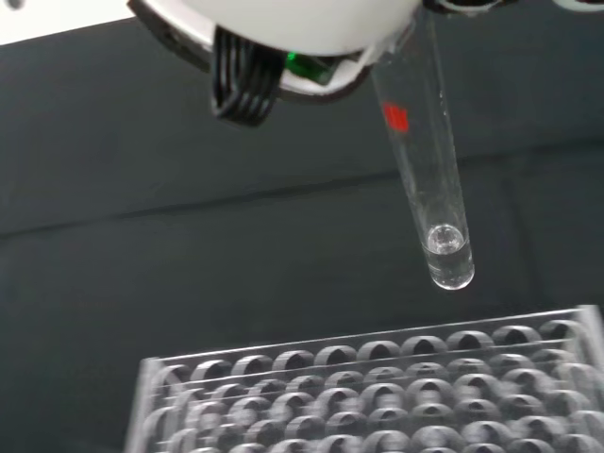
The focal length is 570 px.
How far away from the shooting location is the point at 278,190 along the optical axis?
1.665 feet

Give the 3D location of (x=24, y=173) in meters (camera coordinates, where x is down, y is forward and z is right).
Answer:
(-0.055, 0.594, -0.286)

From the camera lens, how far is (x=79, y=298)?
0.48 meters

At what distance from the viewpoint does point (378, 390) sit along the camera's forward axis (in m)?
0.37

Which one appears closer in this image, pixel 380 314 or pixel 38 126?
pixel 380 314

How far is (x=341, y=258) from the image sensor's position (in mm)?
449

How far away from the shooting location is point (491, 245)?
0.43 meters

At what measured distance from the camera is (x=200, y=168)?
0.55 meters

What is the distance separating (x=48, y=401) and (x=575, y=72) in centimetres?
51.5

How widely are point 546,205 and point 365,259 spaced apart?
14.3 centimetres

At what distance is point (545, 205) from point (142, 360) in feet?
1.06

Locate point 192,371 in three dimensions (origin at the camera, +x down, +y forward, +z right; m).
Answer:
(0.088, 0.352, -0.068)

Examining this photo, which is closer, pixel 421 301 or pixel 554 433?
pixel 554 433

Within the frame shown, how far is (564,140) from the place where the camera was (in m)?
0.48

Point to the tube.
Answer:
[429,180]

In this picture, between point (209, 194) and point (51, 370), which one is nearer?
point (51, 370)

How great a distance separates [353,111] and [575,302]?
0.27m

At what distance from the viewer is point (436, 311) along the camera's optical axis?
405mm
